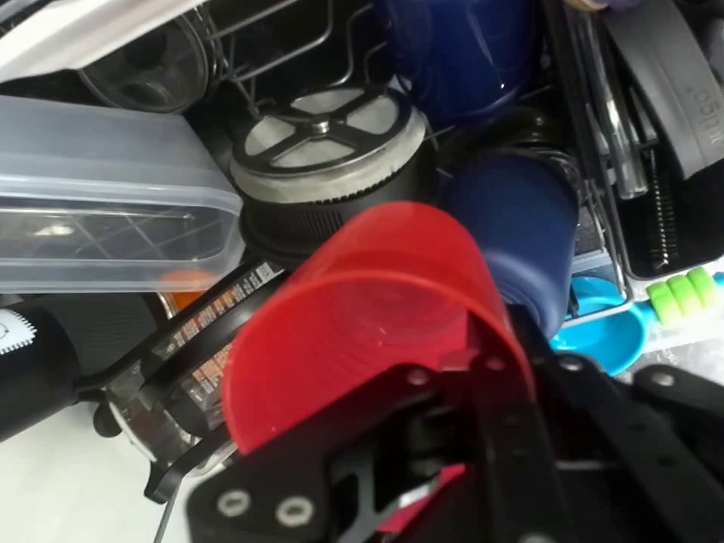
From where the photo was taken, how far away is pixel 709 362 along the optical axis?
0.617m

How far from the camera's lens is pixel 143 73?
359 mm

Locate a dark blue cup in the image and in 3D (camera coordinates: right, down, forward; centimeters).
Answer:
[514, 219], at (8.6, -3.0, 30.6)

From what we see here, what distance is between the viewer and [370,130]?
0.850 feet

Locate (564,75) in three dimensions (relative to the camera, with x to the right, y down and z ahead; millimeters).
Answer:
(99, -95, 263)

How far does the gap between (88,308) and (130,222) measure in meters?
0.071

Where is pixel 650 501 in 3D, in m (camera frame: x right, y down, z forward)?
(0.042, 0.034, 0.077)

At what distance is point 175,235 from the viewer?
435 mm

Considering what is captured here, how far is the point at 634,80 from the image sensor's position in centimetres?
20.9

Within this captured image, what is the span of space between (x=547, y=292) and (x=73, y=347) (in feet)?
1.012

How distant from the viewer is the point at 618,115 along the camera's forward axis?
228 millimetres

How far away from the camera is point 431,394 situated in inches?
4.55

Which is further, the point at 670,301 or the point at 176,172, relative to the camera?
the point at 670,301

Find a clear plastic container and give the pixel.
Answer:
(73, 249)

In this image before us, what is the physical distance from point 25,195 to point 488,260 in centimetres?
23.3

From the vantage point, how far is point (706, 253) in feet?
1.039

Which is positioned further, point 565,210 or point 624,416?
point 565,210

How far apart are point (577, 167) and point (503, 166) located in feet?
0.148

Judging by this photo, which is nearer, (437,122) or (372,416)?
(372,416)
